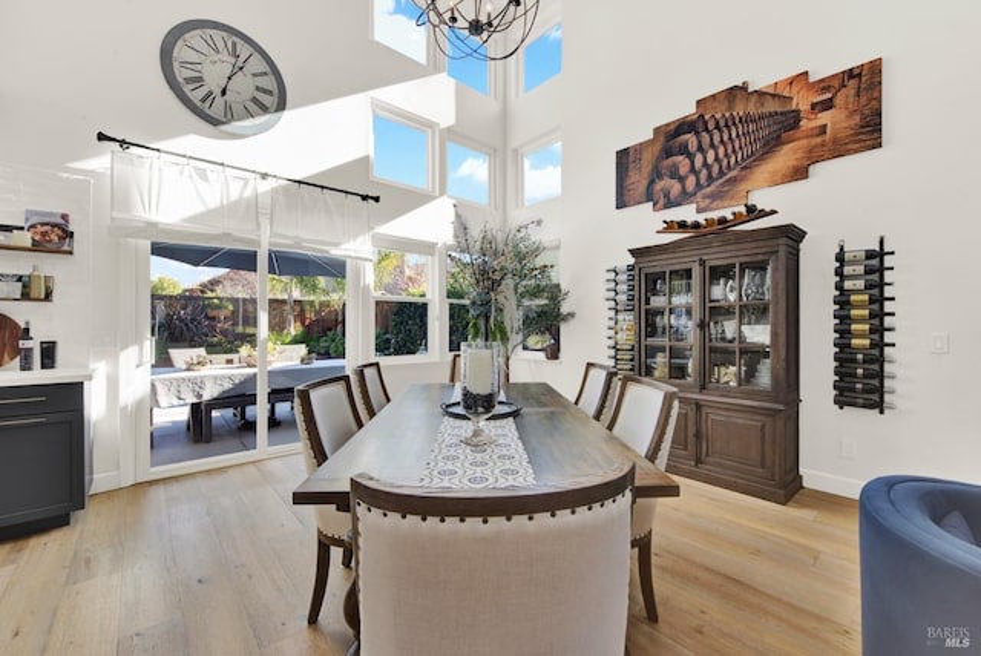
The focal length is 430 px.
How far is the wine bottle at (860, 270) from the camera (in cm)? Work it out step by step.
Edge pixels: (835, 271), (892, 268)
Physical size ~ 37.9 cm
Apparent size = sqrt((892 - 835)**2 + (271 - 268)**2) = 57 px
Depth = focal length * physical size / apparent size = 430 * 37.9 / 57 = 285.9 cm
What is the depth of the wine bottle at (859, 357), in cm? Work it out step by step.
Edge pixels: (833, 357), (885, 357)
Physical size ~ 34.9 cm
Apparent size = 885 - 833 = 52 px
Depth = focal length * physical size / apparent size = 430 * 34.9 / 52 = 288.6 cm
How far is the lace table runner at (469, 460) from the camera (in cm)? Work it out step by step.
Edge pixels: (418, 478), (535, 479)
Physical size ~ 37.0 cm
Apparent size = sqrt((535 - 418)**2 + (479 - 478)**2) = 117 px
Depth = focal length * physical size / apparent size = 430 * 37.0 / 117 = 136.0 cm
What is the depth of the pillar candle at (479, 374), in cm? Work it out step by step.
Edge pixels: (479, 347), (479, 394)
Physical size ~ 18.2 cm
Apparent size = 394 - 347 = 47 px
Depth = focal length * physical size / apparent size = 430 * 18.2 / 47 = 166.5 cm
